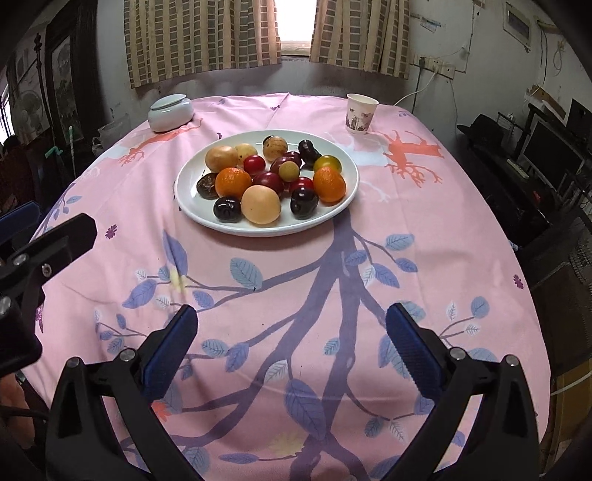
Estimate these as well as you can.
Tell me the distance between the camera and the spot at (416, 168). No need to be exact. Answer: 0.35m
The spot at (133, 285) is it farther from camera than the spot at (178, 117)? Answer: nope
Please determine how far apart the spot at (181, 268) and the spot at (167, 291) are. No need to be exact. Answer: 0.03m
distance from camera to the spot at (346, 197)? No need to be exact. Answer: 0.27m
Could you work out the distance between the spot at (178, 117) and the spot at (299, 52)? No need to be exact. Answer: 0.78m
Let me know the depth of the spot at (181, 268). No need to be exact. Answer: 0.23m
